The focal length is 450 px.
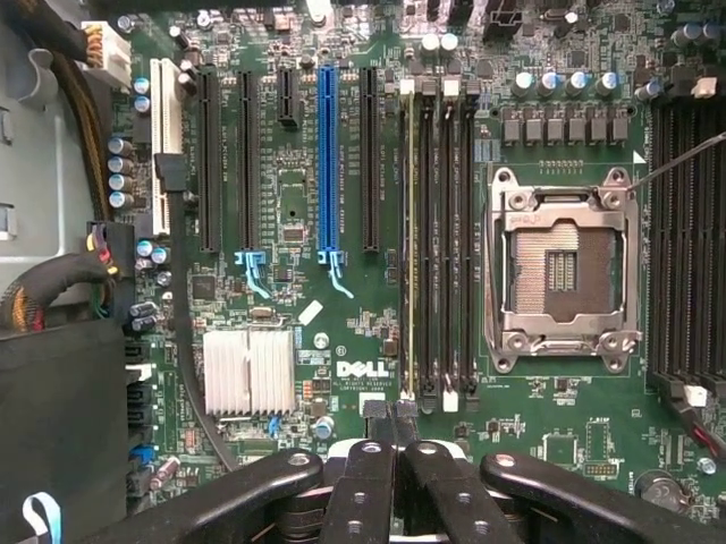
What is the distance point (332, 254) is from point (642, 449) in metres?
0.189

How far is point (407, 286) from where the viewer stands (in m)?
0.225

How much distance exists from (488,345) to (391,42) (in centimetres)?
16.3

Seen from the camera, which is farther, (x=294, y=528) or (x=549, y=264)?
(x=549, y=264)

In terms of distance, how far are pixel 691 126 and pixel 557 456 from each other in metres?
0.180

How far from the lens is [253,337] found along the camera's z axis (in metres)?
0.225

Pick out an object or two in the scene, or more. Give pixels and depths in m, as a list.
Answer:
- ram stick (408, 245): 0.218 m
- processor socket (559, 265): 0.224 m
- heatsink (247, 373): 0.228 m

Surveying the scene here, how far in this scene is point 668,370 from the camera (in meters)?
0.224

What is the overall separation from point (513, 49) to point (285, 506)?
0.752 ft

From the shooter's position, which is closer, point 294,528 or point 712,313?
point 294,528

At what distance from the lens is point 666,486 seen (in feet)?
0.737

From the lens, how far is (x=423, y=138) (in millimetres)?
225

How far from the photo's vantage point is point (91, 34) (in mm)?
206

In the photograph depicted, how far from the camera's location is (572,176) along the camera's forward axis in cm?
22.5

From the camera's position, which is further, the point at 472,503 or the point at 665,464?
the point at 665,464

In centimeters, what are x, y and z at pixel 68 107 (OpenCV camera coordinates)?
(-14.3, -8.3, 21.5)

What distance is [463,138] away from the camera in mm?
225

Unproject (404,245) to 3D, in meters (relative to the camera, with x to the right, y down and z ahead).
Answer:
(0.021, -0.016, 0.217)
